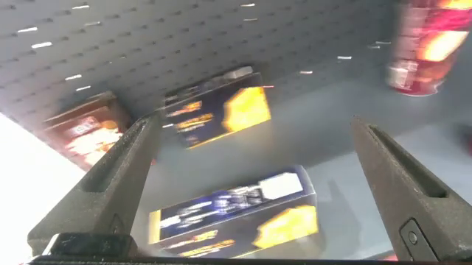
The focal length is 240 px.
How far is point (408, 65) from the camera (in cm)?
36.1
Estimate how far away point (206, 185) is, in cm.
39.2
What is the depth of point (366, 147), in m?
0.103
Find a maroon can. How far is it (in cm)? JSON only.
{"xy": [435, 25], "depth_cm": 30.5}
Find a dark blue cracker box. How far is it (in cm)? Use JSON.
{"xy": [254, 216], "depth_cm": 23.9}
